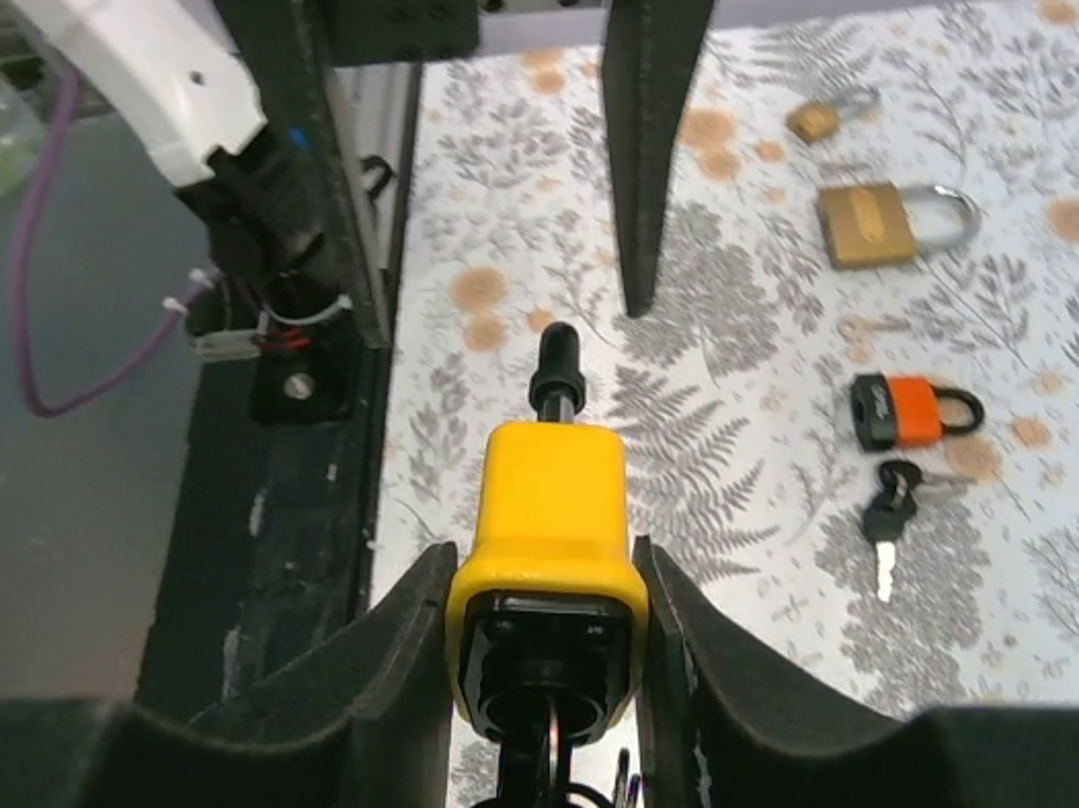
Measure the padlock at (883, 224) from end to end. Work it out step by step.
True size ≈ 10.8 cm
Opposite edges: (823, 230), (978, 217)
Apparent size = √((978 - 823)² + (230 - 217)²) = 156 px
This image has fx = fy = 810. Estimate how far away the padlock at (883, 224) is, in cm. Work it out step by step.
Distance = focal length × true size / apparent size = 810 × 10.8 / 156 = 56.1 cm
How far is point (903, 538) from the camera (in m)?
0.438
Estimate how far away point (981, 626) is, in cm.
41.2
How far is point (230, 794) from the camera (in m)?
0.046
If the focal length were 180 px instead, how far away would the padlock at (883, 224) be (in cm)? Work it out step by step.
Distance = focal length × true size / apparent size = 180 × 10.8 / 156 = 12.5 cm
